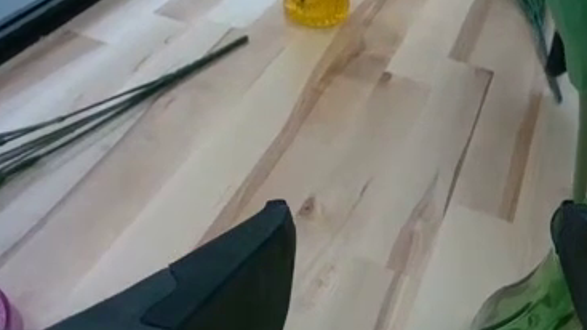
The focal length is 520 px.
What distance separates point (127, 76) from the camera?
431 millimetres

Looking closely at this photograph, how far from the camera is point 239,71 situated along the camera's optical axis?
0.43 m

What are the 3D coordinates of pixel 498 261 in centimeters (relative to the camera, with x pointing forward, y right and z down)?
(30.6, 12.6, 6.0)

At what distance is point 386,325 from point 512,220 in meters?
0.11

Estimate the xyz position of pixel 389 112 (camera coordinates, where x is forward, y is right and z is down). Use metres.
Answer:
(0.396, 0.075, -0.040)

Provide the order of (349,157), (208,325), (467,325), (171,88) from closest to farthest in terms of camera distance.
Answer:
(208,325) → (467,325) → (349,157) → (171,88)

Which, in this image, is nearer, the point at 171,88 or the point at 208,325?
the point at 208,325

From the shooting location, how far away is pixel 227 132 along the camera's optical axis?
15.26 inches

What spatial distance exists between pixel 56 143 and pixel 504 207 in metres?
0.31

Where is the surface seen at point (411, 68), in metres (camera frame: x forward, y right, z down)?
(0.432, 0.102, -0.083)

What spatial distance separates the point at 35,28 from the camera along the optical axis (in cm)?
46.4

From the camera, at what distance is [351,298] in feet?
0.97

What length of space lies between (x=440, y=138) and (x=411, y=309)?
0.458 ft

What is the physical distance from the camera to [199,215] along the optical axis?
340 mm

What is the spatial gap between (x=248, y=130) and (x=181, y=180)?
0.06m

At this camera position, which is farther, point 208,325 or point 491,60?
point 491,60

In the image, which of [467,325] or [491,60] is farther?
[491,60]

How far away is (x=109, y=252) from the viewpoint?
12.80 inches

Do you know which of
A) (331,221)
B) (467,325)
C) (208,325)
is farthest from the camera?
(331,221)

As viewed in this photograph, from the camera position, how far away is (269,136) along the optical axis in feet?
1.25

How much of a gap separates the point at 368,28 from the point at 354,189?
0.19 m

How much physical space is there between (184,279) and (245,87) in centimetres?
35.4

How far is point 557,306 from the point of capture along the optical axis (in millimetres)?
195
